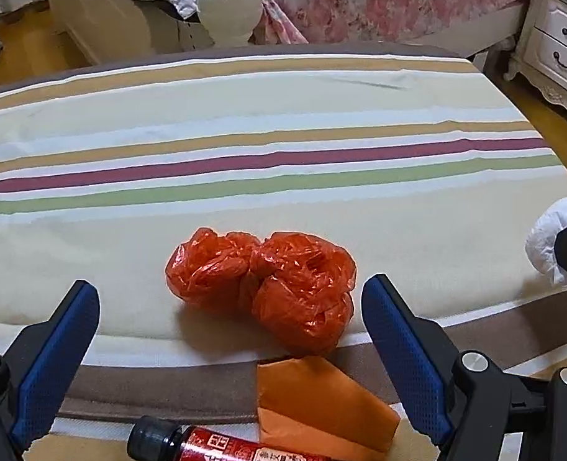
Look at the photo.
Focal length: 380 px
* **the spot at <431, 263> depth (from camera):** 7.4 inches
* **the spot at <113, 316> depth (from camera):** 6.3 inches
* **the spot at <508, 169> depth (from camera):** 9.2 inches
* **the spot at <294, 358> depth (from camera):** 5.3 inches
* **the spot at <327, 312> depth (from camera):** 5.0 inches
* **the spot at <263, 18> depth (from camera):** 19.3 inches
